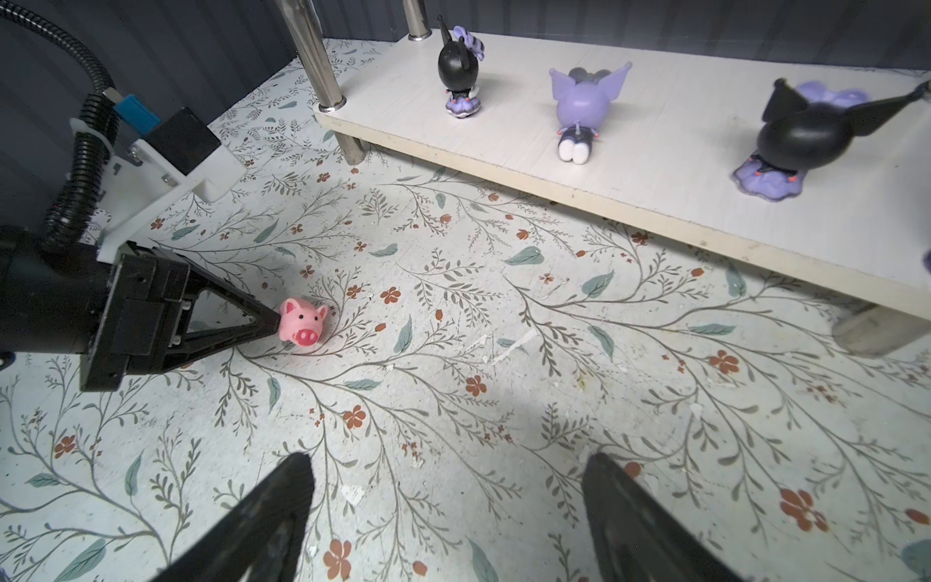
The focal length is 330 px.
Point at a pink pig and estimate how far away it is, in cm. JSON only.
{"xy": [302, 318], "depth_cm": 24.9}
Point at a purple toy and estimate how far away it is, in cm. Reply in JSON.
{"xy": [586, 91], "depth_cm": 22.5}
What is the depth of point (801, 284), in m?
0.232
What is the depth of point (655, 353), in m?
0.222
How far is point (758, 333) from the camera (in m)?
0.218
